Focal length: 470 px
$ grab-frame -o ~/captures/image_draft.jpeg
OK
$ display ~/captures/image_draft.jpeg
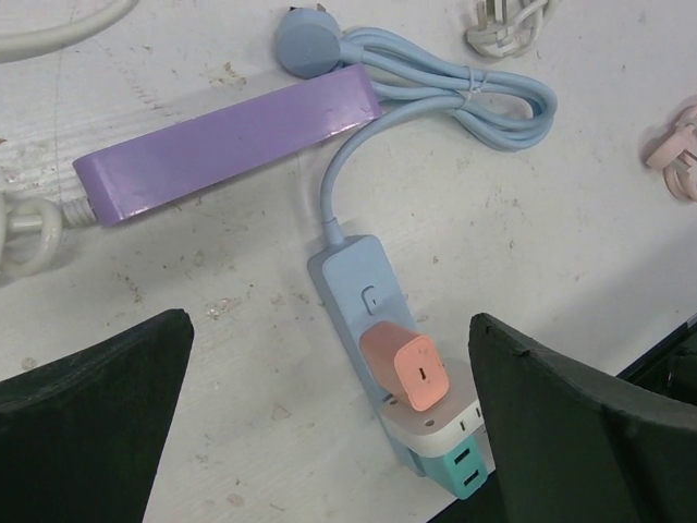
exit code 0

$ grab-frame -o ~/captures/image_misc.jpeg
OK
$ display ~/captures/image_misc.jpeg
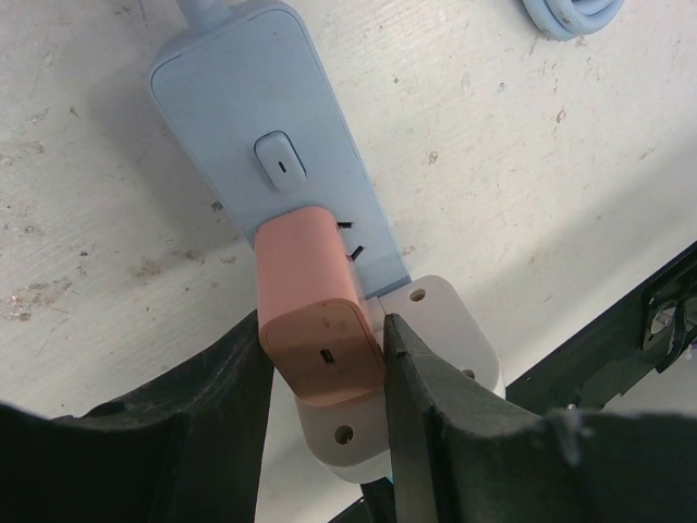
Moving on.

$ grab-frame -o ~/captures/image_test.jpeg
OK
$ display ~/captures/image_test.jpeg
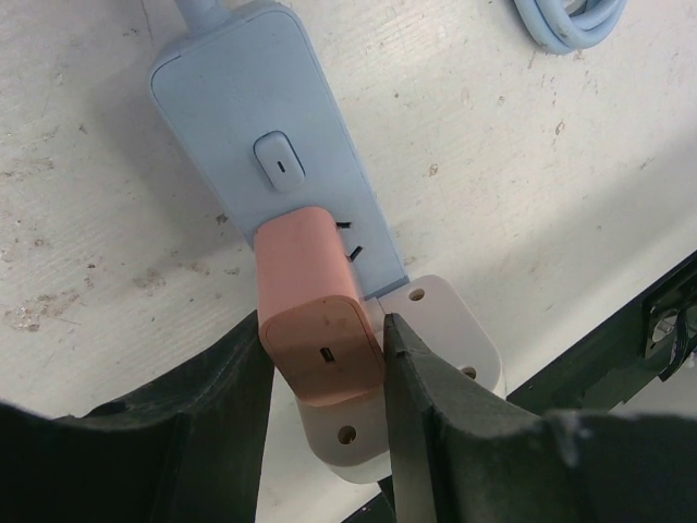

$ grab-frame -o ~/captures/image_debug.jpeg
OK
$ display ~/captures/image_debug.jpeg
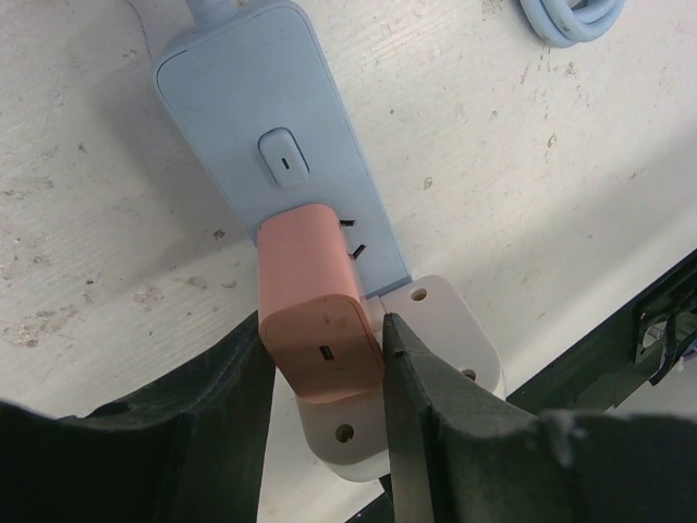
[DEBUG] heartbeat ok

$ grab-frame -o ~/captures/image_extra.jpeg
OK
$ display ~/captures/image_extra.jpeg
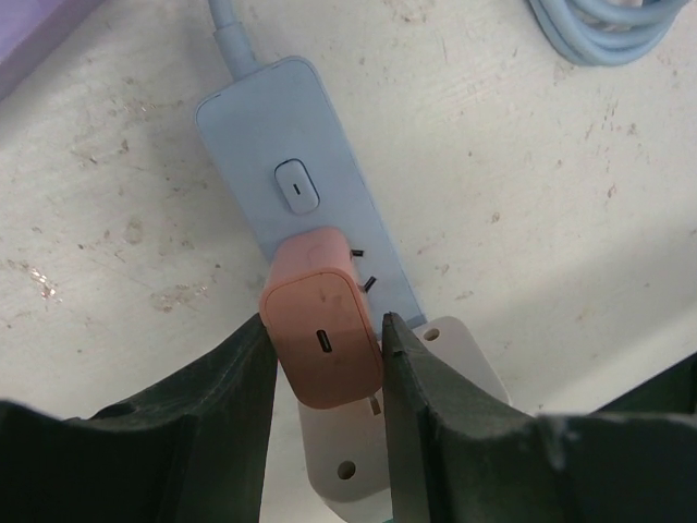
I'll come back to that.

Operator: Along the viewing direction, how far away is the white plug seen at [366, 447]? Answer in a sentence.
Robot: In this image, the depth of the white plug seen at [366, 447] is roughly 14.3 centimeters.
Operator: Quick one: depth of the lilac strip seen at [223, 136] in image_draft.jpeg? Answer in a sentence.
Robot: The lilac strip seen at [223, 136] in image_draft.jpeg is at a depth of 22.4 centimeters.
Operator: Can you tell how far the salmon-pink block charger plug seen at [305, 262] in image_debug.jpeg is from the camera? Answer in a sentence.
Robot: The depth of the salmon-pink block charger plug seen at [305, 262] in image_debug.jpeg is 12.6 centimeters.
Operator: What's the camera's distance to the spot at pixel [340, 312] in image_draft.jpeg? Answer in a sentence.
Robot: The spot at pixel [340, 312] in image_draft.jpeg sits 28.9 centimeters from the camera.
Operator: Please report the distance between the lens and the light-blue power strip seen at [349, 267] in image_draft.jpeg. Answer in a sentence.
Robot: The light-blue power strip seen at [349, 267] in image_draft.jpeg is at a depth of 28.7 centimeters.
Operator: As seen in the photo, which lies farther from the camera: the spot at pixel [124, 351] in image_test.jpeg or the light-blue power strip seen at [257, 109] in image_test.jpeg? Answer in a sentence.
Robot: Of the spot at pixel [124, 351] in image_test.jpeg and the light-blue power strip seen at [257, 109] in image_test.jpeg, the one with the larger depth is the spot at pixel [124, 351] in image_test.jpeg.
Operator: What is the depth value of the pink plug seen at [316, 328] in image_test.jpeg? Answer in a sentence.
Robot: Judging by eye, the pink plug seen at [316, 328] in image_test.jpeg is 12.0 centimeters from the camera.
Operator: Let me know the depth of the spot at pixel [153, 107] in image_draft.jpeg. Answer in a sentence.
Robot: Along the camera's viewing axis, the spot at pixel [153, 107] in image_draft.jpeg is 25.5 centimeters out.
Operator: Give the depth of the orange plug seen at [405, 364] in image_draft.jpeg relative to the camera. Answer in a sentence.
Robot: The depth of the orange plug seen at [405, 364] in image_draft.jpeg is 26.0 centimeters.
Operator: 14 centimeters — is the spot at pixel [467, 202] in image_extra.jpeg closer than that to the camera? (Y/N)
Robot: N
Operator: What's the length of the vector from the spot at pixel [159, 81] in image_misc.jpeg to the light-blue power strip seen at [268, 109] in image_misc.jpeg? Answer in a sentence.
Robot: The straight-line distance between the spot at pixel [159, 81] in image_misc.jpeg and the light-blue power strip seen at [268, 109] in image_misc.jpeg is 2.7 centimeters.
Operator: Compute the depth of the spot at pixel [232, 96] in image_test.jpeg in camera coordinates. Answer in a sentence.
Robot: The z-distance from the camera to the spot at pixel [232, 96] in image_test.jpeg is 12.2 centimeters.
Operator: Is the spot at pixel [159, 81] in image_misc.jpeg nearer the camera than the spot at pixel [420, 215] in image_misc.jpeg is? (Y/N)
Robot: Y
